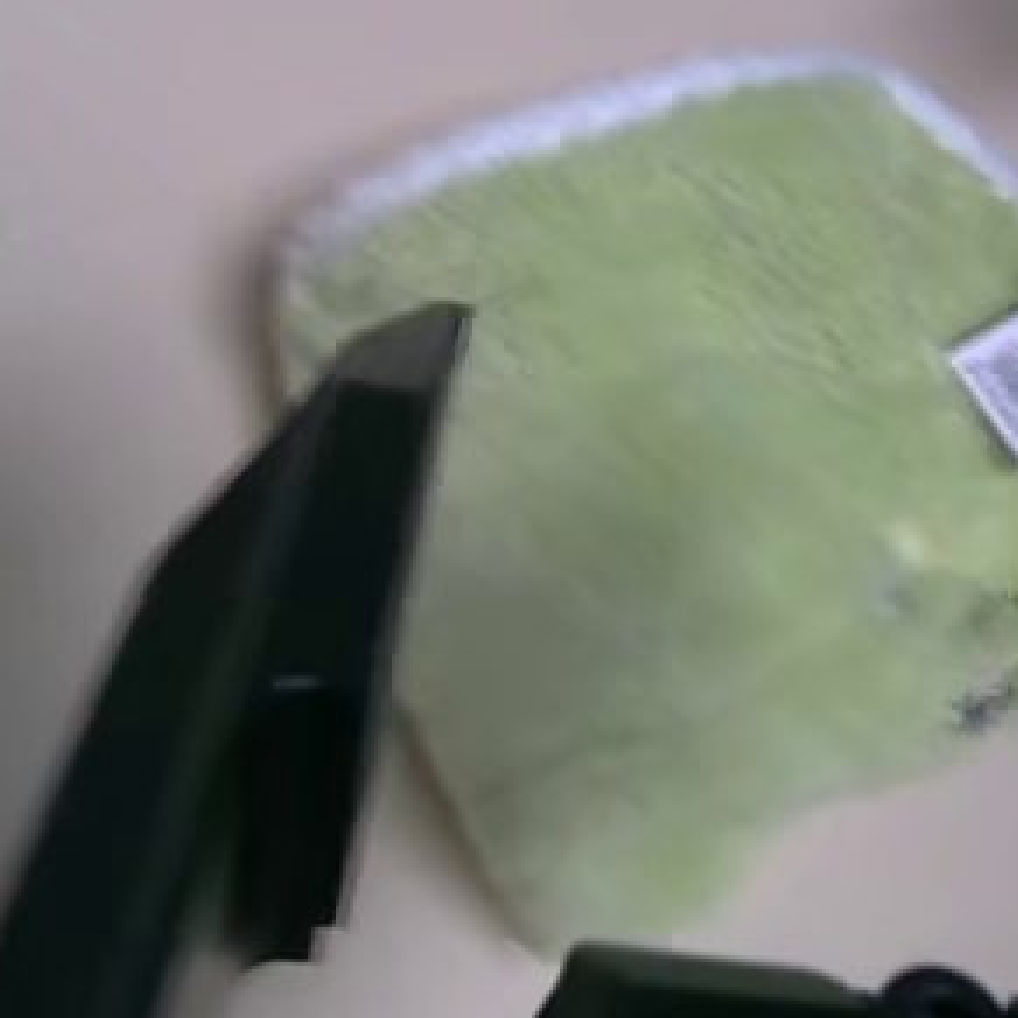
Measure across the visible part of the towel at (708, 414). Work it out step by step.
Physical size ≈ 14.0 cm
Endpoints: (519, 110), (930, 769)
Apparent size = √((930 − 519)² + (769 − 110)²) = 777 px
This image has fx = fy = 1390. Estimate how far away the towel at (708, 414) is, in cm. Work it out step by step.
Depth = focal length × physical size ÷ apparent size = 1390 × 14.0 ÷ 777 = 25.0 cm
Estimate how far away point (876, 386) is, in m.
0.263
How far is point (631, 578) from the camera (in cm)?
22.2
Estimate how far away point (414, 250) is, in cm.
24.1
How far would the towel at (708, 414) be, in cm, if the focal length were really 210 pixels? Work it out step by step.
Depth = focal length × physical size ÷ apparent size = 210 × 14.0 ÷ 777 = 3.8 cm
